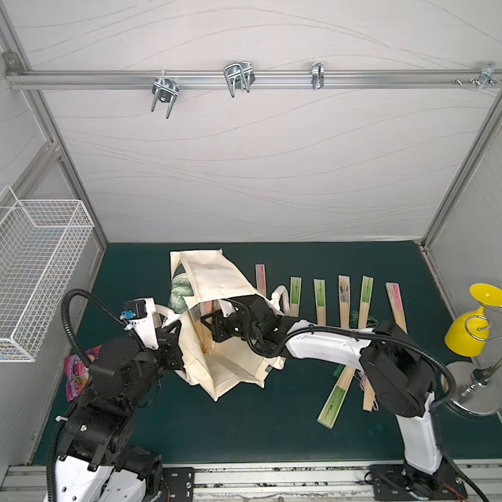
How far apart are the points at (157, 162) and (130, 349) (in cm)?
67.7
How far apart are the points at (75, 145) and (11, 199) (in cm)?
28.4
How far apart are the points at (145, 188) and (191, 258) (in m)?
0.37
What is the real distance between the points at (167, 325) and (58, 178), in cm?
66.3
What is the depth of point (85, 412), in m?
0.51
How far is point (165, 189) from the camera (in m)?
1.08
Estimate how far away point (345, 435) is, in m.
0.83
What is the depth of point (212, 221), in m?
1.22
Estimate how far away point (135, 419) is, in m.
0.52
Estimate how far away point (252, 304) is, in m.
0.69
